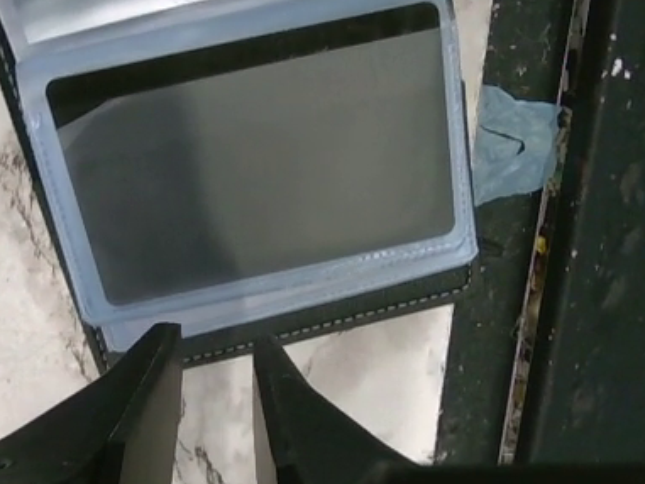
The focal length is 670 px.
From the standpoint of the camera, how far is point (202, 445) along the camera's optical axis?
0.186 meters

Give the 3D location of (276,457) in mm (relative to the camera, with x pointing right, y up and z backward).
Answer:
(-6, -27, -81)

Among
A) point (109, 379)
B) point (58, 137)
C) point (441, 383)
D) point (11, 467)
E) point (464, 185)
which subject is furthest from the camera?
point (441, 383)

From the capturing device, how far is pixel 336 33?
0.473 ft

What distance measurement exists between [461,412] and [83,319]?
0.127 m

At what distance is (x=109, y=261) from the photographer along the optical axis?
0.489ft

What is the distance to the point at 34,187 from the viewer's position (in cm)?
15.0

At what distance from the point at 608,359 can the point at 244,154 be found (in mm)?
131

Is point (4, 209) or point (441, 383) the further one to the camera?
point (441, 383)

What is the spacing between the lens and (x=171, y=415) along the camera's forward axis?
0.149 m

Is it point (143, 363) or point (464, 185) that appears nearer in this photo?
point (143, 363)

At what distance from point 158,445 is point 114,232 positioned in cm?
5.0

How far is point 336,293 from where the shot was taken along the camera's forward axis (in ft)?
0.553

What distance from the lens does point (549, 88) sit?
193mm

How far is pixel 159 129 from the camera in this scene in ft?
0.464

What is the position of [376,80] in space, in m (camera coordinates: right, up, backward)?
(0.011, 0.035, -0.148)

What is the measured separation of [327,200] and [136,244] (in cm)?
4.5

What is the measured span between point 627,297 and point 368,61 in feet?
0.361

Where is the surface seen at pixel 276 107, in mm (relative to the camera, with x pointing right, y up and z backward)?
(-10, 29, -146)

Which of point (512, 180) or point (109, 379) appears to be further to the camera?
point (512, 180)

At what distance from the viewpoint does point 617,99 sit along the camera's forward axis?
0.181 metres

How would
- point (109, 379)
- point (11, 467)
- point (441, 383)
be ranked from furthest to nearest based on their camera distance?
1. point (441, 383)
2. point (109, 379)
3. point (11, 467)

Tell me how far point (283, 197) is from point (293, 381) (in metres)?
0.055
